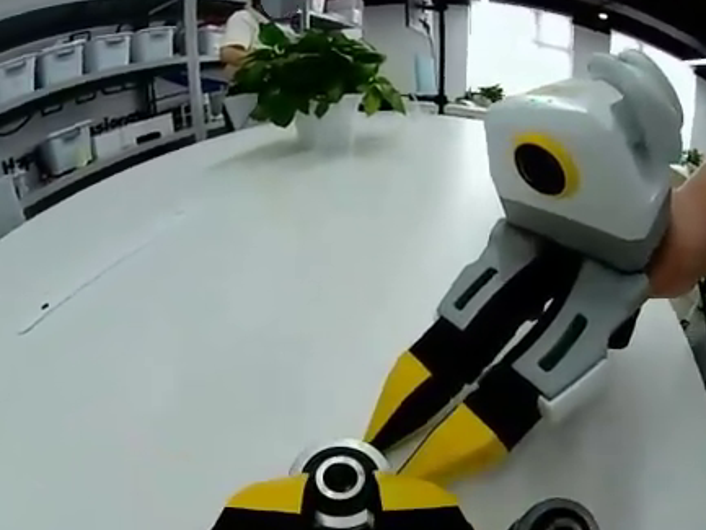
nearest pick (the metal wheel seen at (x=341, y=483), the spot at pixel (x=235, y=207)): the metal wheel seen at (x=341, y=483)
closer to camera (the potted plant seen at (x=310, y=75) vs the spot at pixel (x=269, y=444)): the spot at pixel (x=269, y=444)
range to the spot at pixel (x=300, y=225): 36.3cm
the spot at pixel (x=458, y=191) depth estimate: 47.4cm
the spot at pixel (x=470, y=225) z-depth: 36.4cm
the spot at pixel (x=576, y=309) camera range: 11.0cm
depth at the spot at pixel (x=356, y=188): 47.4cm
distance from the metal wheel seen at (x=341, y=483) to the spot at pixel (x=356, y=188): 40.6cm
